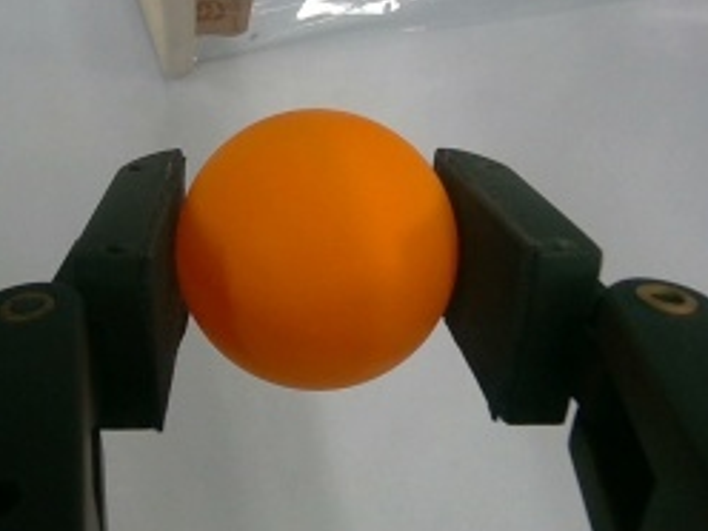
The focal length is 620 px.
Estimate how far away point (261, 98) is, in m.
0.233
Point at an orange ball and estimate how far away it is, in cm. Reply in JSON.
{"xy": [318, 241], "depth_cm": 8.6}
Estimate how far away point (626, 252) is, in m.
0.229
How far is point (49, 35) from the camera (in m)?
0.234
